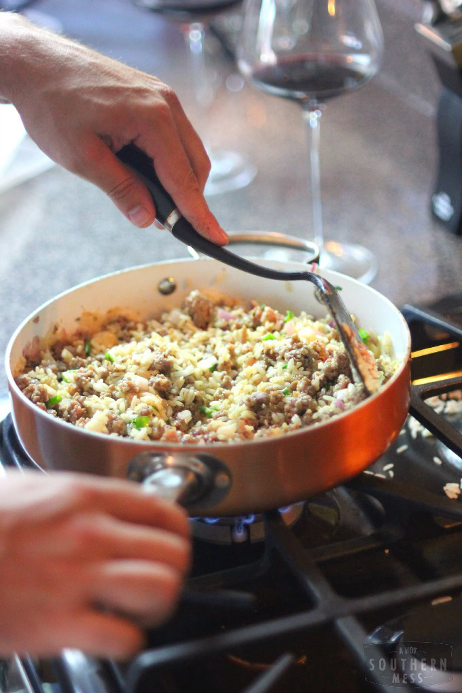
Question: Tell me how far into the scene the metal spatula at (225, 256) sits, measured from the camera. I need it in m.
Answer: Around 0.755 m

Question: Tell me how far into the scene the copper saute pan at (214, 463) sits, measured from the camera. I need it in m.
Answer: Around 0.616 m

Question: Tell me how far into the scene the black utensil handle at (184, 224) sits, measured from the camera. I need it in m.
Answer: Around 0.763 m

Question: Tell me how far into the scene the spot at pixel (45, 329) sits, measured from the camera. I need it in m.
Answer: Around 0.791 m

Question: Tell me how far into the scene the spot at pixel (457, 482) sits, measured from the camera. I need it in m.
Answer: Around 0.760 m

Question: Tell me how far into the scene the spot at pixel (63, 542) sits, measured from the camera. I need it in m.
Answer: Around 0.530 m

